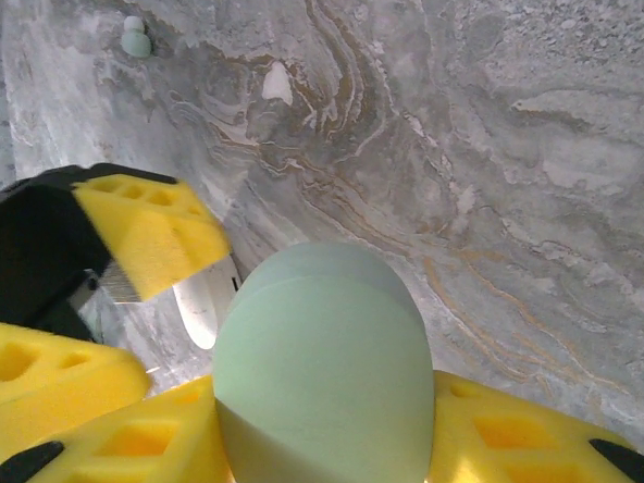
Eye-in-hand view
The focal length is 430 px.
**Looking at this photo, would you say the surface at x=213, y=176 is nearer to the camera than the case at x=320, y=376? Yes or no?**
no

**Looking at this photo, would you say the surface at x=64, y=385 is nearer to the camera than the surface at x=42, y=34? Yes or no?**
yes

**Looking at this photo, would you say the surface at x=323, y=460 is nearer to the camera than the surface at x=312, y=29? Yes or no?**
yes

